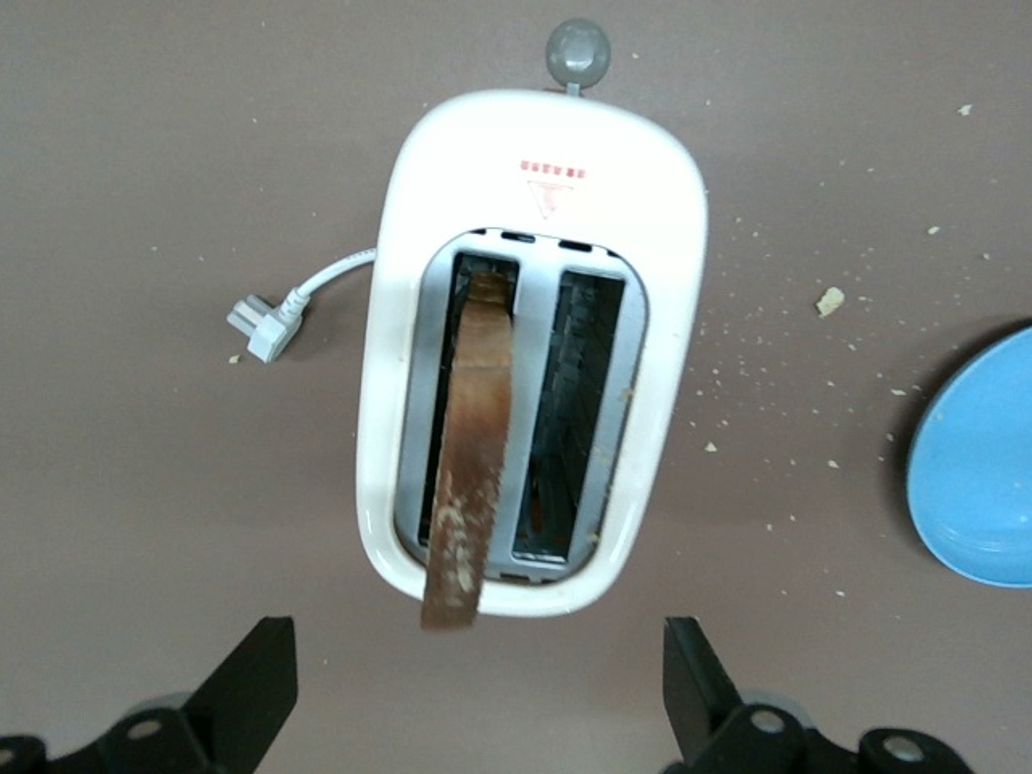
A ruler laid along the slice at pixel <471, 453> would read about 5 inches.
